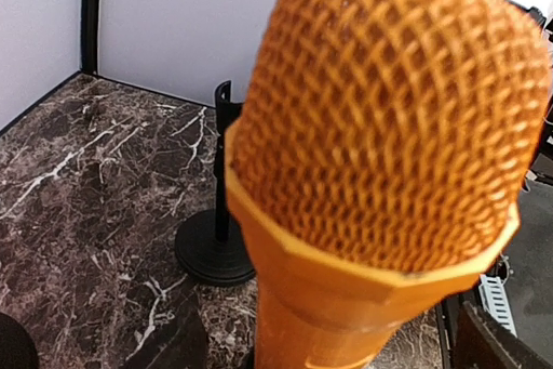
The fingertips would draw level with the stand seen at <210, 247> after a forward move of 25.6 cm.
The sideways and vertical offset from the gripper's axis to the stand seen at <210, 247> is 13.5 cm left and 19.7 cm down.
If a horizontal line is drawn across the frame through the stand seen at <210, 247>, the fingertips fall below it.
